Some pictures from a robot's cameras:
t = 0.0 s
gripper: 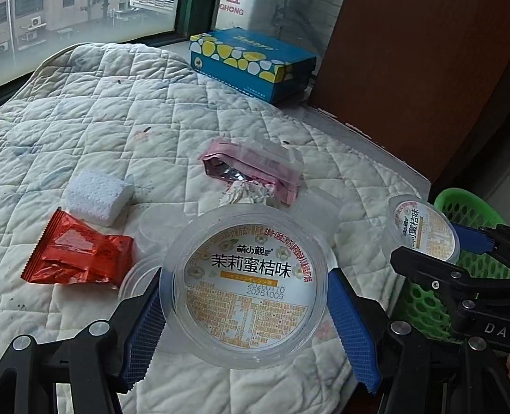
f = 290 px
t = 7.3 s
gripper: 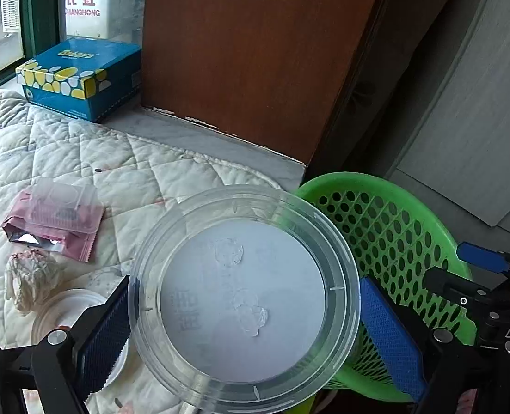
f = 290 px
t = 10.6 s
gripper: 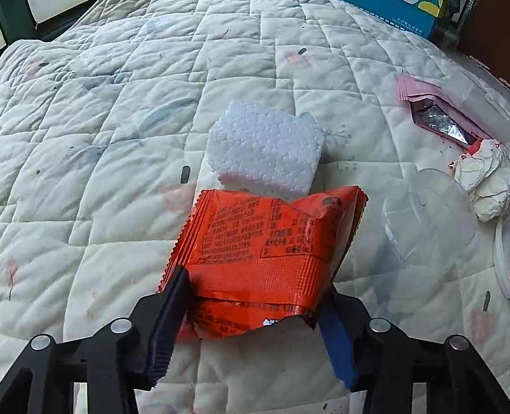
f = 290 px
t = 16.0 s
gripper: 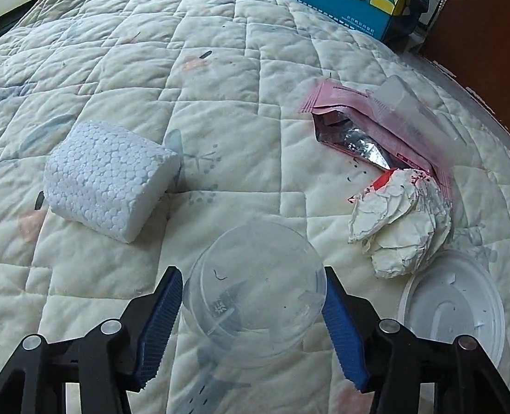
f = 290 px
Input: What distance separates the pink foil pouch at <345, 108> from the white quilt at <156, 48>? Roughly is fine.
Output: approx. 18 cm
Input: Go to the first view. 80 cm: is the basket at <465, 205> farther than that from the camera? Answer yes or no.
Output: no
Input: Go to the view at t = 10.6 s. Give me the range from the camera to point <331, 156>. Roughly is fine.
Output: approx. 18 cm
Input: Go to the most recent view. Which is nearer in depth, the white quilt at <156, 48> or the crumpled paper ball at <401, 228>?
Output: the crumpled paper ball
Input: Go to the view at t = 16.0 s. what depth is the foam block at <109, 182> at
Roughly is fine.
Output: approx. 12 cm
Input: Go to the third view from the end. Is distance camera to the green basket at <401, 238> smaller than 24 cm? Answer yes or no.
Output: no
